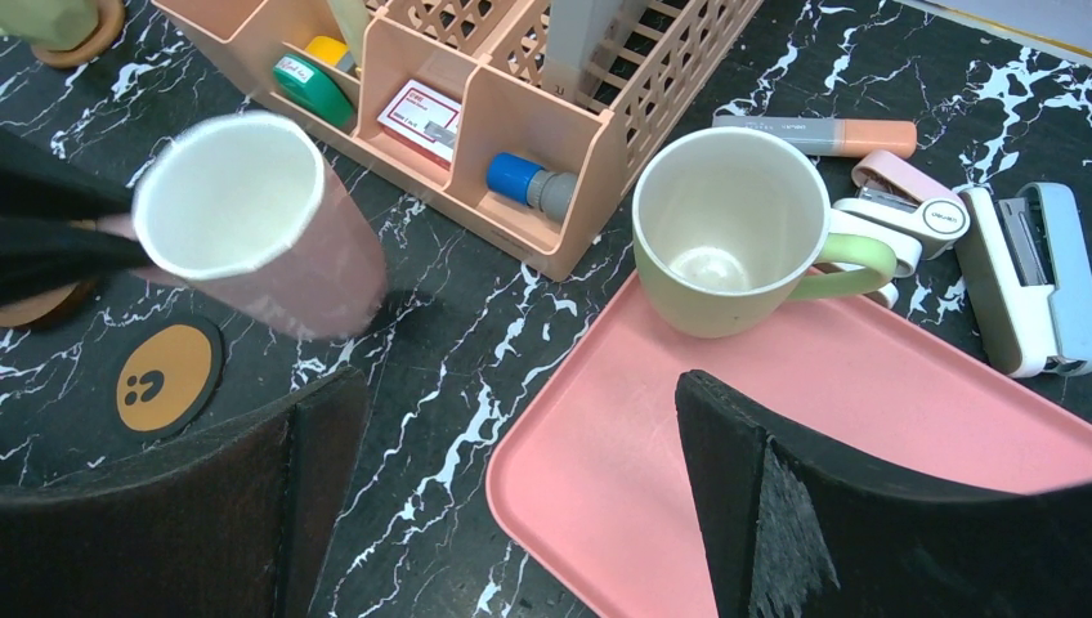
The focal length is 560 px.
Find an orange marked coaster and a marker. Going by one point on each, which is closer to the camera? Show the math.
Orange marked coaster: at (171, 357), depth ≈ 38.0 cm
Marker: at (820, 135), depth ≈ 33.7 cm
Compare the depths: 33.7 < 38.0
Closer: marker
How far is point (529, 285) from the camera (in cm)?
35.5
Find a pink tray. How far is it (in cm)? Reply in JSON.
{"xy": [840, 366], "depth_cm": 30.6}
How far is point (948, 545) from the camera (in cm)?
5.1
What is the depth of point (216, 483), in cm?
8.1
